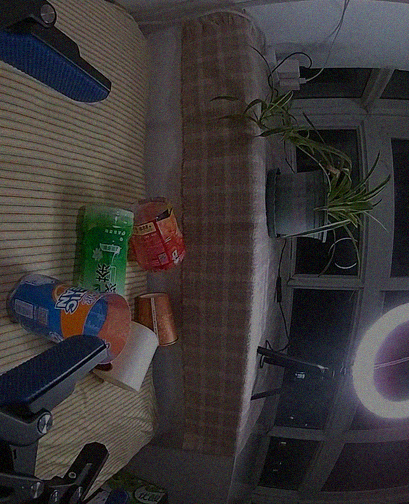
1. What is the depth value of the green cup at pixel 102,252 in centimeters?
Depth: 31.6cm.
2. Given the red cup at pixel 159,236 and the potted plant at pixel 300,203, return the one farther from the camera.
The potted plant is the more distant one.
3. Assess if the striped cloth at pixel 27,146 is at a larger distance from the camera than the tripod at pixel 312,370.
No
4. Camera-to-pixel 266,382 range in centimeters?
The depth is 73.1cm.
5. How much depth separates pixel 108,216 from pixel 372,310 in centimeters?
My estimate is 71.2cm.
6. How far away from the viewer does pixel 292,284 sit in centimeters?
Estimated at 114.4cm.
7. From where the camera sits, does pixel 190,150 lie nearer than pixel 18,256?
No
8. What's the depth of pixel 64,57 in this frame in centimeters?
That's 6.0cm.
